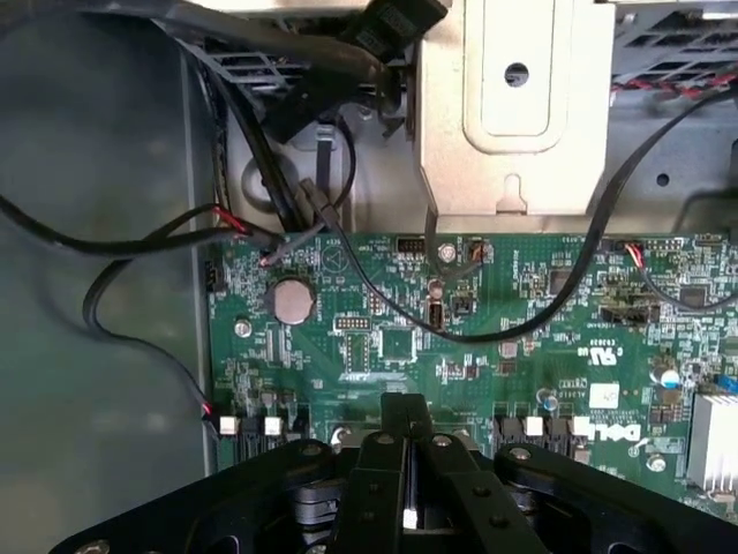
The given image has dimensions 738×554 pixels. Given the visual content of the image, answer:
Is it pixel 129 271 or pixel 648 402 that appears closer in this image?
pixel 129 271

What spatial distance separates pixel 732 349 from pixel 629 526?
0.571ft

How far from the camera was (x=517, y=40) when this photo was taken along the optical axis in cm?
11.5

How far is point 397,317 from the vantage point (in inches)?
8.34

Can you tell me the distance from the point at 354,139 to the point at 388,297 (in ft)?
0.251

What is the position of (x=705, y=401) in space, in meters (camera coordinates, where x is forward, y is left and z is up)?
(0.202, -0.152, -0.053)

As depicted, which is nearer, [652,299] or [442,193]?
[442,193]

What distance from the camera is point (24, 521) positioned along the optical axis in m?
0.108

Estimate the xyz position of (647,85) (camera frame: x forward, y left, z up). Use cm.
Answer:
(18.8, -11.7, 8.2)

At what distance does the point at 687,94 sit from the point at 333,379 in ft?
0.674

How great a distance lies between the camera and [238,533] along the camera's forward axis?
87 millimetres

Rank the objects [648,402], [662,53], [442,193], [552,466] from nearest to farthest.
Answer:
[552,466] < [442,193] < [662,53] < [648,402]

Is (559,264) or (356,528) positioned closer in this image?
(356,528)

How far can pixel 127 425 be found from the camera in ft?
0.503

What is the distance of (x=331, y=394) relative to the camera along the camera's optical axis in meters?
0.219

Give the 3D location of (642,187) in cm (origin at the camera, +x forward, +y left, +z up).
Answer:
(21.1, -12.9, 4.5)

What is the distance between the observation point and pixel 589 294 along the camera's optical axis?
206 mm

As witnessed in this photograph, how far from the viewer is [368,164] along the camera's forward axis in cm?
21.6

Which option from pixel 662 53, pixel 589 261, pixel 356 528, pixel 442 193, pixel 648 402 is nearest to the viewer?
pixel 356 528

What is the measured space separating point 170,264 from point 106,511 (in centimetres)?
8.9

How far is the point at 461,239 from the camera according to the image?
0.670ft

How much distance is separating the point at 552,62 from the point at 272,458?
0.390 feet

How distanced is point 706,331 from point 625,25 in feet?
0.484
